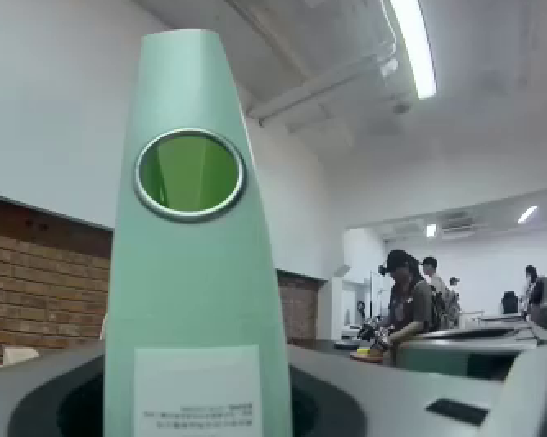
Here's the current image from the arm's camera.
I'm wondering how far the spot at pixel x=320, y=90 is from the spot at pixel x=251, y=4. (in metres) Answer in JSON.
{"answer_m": 0.86}
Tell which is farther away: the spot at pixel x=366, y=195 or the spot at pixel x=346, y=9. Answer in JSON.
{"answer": "spot at pixel x=366, y=195"}
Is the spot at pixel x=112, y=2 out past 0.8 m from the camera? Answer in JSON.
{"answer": true}
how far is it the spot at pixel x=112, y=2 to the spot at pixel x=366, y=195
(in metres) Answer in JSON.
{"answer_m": 3.32}
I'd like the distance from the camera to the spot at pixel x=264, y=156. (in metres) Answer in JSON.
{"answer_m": 2.26}
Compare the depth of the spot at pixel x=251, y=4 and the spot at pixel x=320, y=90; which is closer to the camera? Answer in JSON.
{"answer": "spot at pixel x=251, y=4"}
